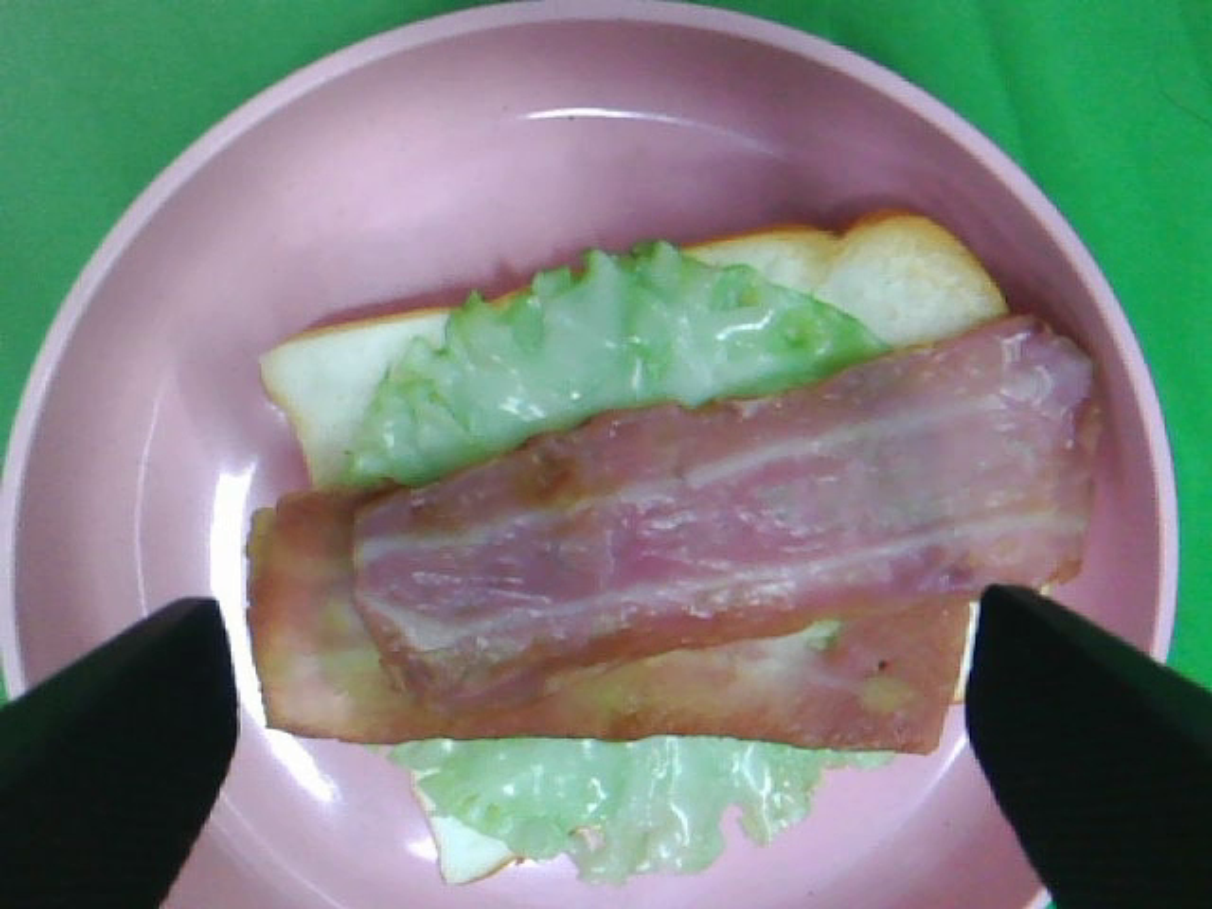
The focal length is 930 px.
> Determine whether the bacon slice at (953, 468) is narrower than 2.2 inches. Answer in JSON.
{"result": true}
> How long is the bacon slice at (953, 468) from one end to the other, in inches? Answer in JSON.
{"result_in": 5.3}
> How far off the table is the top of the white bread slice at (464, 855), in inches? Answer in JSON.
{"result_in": 1.2}
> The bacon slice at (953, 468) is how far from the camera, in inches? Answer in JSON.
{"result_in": 6.5}
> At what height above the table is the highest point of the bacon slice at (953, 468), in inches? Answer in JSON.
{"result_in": 1.4}
